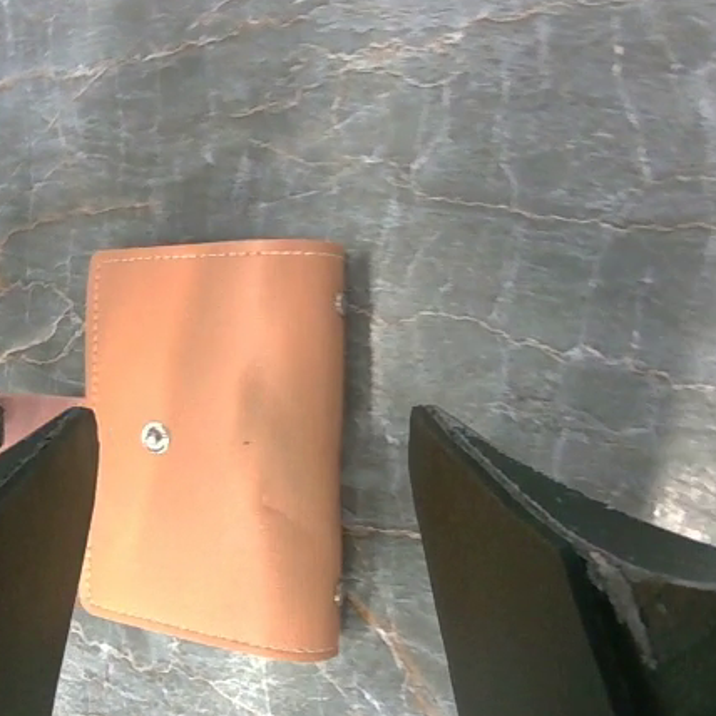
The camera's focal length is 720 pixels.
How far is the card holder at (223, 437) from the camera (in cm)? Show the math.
True size ≈ 10.5 cm
Edges: (209, 644), (218, 243)
Apparent size = √((218 − 209)² + (644 − 243)²) = 401 px
Distance from the camera = focal length × true size / apparent size = 720 × 10.5 / 401 = 18.9 cm
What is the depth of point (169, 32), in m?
0.23
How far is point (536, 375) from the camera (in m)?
0.18
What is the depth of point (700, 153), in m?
0.16
